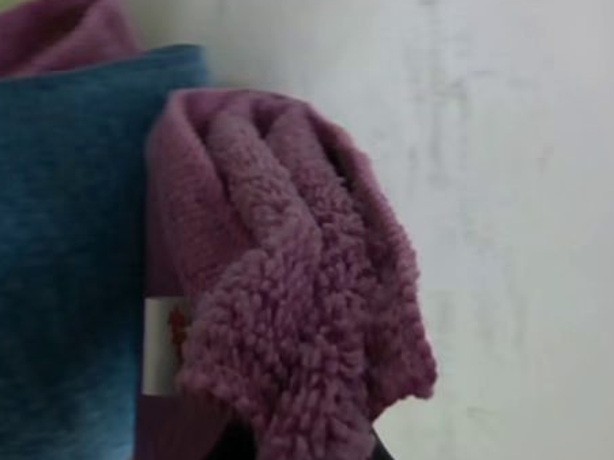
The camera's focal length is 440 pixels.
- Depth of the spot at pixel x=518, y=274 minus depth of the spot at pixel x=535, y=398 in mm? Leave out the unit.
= -45
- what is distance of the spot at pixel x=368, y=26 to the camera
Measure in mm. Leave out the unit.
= 180
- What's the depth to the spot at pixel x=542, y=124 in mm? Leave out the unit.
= 176
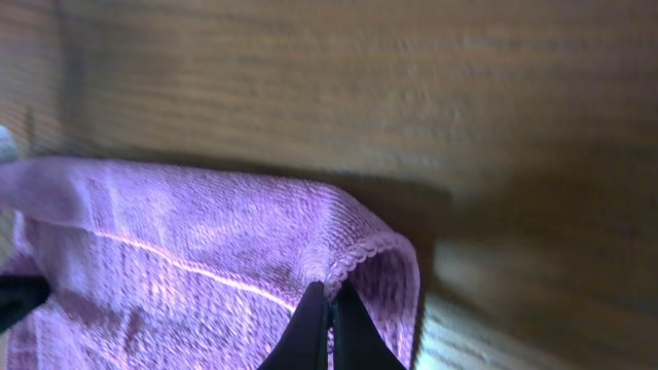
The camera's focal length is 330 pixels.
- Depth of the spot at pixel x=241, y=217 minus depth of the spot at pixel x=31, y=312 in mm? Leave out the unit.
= -101
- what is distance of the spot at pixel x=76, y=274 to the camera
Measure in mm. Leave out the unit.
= 208
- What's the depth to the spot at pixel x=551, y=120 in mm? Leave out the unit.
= 79
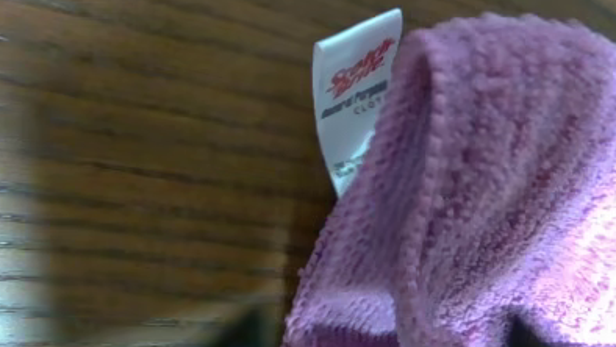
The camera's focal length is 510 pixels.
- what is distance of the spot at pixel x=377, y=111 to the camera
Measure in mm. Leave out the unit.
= 111
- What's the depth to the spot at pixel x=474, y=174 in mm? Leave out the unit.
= 93
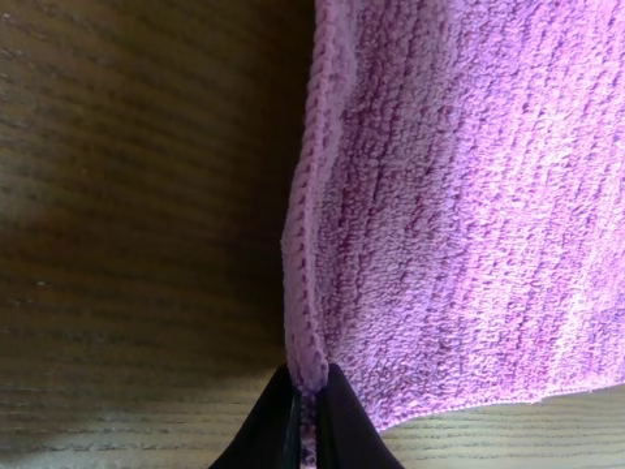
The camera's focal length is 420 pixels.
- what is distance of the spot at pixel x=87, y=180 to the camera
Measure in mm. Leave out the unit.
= 73
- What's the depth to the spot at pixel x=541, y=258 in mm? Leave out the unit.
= 139
